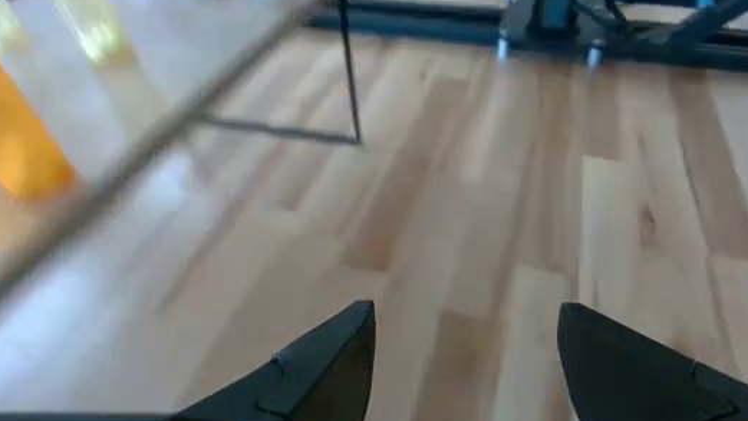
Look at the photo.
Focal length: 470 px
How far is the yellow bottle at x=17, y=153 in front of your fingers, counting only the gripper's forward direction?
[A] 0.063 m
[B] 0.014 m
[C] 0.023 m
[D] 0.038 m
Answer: [A] 0.063 m
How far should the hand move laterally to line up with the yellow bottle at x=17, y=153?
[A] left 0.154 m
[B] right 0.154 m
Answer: [A] left 0.154 m
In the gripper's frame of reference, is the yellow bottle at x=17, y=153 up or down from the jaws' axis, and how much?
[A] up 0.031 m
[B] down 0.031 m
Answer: [A] up 0.031 m
